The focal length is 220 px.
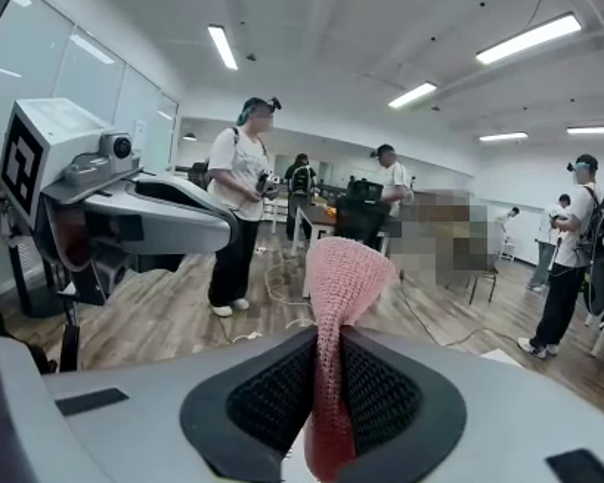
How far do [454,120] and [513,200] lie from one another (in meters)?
2.55

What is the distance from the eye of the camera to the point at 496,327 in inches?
67.78

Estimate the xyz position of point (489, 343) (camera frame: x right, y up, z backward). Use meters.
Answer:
(1.609, -0.962, -1.499)

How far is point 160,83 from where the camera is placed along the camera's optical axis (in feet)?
9.89

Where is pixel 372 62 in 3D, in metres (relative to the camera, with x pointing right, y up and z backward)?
(1.201, 3.249, -3.177)

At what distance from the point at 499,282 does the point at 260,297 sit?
373.6cm

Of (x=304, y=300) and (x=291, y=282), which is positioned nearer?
(x=304, y=300)

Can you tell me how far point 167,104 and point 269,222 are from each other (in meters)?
3.18

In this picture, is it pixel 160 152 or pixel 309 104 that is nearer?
pixel 160 152

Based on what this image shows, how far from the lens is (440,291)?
2510mm

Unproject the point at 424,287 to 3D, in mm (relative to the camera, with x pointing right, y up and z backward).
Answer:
(1551, -621, -2595)

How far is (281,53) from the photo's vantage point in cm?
344.4

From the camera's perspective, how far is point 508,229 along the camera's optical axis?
4200 millimetres

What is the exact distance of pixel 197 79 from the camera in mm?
3839

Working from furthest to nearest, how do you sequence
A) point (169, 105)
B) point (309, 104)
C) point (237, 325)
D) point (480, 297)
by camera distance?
point (309, 104) > point (169, 105) > point (480, 297) > point (237, 325)

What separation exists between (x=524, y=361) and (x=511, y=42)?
116.41 inches

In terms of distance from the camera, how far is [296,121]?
4333 millimetres

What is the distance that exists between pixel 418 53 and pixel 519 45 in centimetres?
195.8

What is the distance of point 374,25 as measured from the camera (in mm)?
2299

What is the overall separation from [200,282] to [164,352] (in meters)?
0.95

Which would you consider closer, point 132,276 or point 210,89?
point 132,276

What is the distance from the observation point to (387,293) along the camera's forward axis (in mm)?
2384

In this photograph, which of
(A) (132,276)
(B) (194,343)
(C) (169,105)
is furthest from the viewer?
(C) (169,105)
